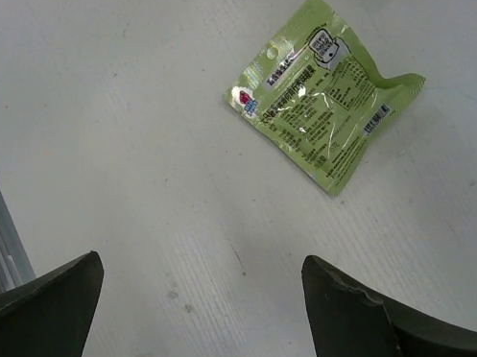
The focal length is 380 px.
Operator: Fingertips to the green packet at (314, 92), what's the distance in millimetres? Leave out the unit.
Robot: 166
